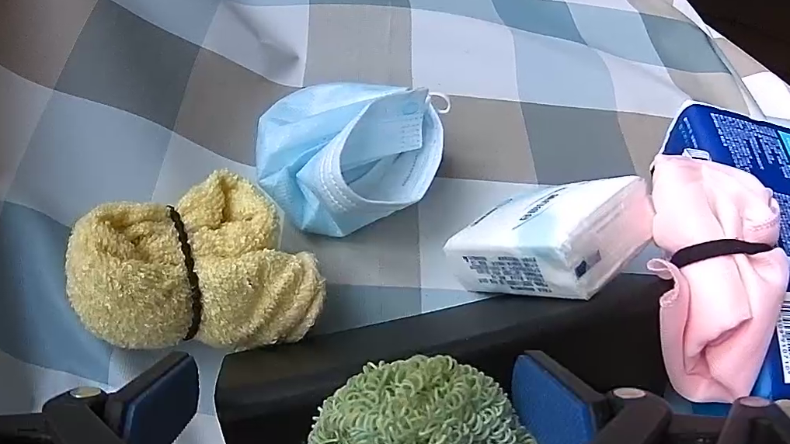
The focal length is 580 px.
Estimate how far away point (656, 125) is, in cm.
31.6
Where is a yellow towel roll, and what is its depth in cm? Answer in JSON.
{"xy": [127, 279], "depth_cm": 17.7}
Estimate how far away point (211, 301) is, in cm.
19.5
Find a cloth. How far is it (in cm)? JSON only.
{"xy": [723, 303], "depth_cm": 16.2}
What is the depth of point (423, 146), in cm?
25.7
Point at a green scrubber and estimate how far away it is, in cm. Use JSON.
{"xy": [421, 440], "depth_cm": 12.0}
